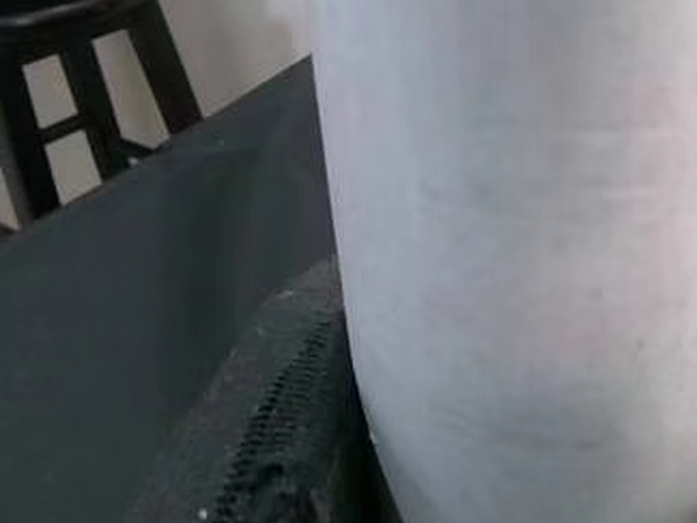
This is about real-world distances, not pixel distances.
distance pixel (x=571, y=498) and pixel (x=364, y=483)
About 0.019 meters.

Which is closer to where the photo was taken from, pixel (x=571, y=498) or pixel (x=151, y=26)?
Pixel (x=571, y=498).

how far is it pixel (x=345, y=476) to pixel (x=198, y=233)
About 0.265 meters.

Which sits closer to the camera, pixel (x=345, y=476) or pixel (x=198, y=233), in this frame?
Pixel (x=345, y=476).

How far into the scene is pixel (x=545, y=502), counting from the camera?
About 0.062 meters.

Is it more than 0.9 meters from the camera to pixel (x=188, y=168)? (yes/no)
No.

